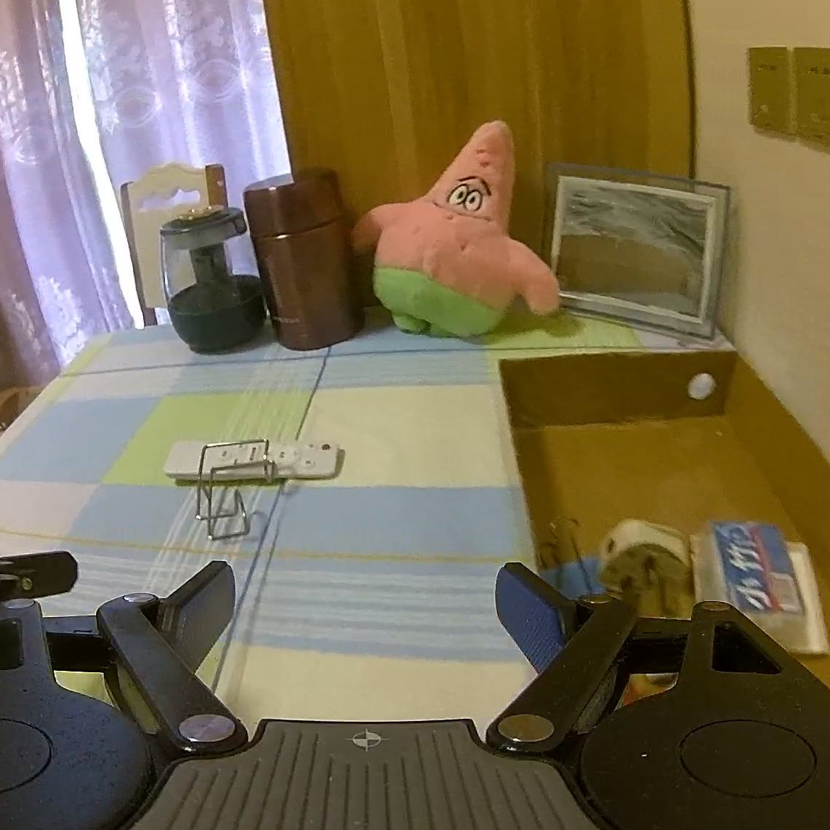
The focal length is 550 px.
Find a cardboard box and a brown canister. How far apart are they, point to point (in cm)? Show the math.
Cardboard box: at (611, 434), depth ≈ 40.5 cm
Brown canister: at (296, 222), depth ≈ 54.0 cm
Offset across the image ≈ 35.3 cm
Depth offset = 54.0 - 40.5 = 13.5 cm
Total distance = sqrt(offset across the image^2 + depth offset^2) = sqrt(35.3^2 + 13.5^2) = 37.8 cm
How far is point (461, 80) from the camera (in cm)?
51.0
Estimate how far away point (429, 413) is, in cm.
47.6
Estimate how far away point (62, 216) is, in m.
1.431
